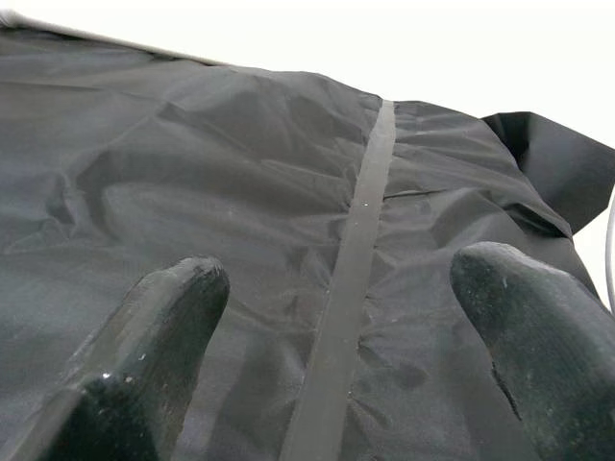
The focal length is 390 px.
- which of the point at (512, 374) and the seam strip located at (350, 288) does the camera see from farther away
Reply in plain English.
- Out of the point at (512, 374) and the seam strip located at (350, 288), the one further from the camera is the seam strip located at (350, 288).
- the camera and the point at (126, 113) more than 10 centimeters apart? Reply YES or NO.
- YES.
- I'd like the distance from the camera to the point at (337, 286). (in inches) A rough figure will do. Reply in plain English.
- The point at (337, 286) sits 7 inches from the camera.
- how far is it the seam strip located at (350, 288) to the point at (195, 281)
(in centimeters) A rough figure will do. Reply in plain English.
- The Euclidean distance from the seam strip located at (350, 288) to the point at (195, 281) measures 11 centimeters.
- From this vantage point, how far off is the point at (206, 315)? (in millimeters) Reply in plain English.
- The point at (206, 315) sits 89 millimeters from the camera.
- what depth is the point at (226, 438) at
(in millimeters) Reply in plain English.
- From the viewpoint of this photo, the point at (226, 438) is 119 millimeters away.
